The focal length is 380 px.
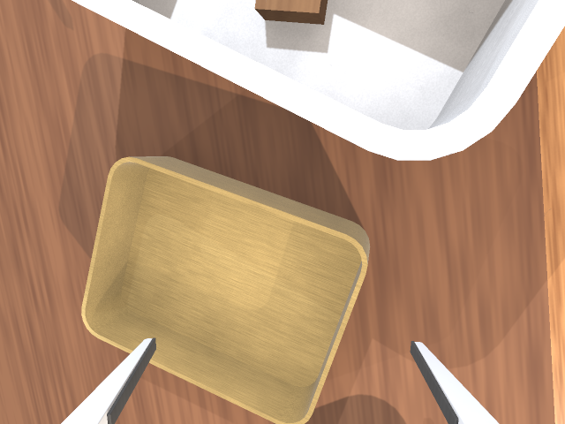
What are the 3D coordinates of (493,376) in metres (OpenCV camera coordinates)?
(0.103, 0.081, 0.186)

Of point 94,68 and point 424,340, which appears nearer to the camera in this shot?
point 424,340

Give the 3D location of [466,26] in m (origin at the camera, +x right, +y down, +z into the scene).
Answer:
(0.079, -0.080, 0.164)

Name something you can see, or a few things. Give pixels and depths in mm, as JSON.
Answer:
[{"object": "tray", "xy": [223, 283], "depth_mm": 212}]

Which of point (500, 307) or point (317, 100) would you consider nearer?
point (317, 100)

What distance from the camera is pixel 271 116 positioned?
7.66 inches

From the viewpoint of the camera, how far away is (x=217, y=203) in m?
0.206

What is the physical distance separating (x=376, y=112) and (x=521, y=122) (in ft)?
0.204

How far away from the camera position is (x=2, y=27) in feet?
0.746

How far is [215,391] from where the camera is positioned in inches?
7.46

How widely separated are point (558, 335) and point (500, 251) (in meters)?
0.048

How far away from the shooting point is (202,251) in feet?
0.698

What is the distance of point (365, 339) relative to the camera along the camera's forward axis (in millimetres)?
200

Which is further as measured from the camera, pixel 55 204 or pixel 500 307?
pixel 55 204

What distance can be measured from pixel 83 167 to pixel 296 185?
0.428ft

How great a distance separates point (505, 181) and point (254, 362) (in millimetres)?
159

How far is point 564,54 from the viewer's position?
0.161 meters

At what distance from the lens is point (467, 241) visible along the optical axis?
18.0 centimetres
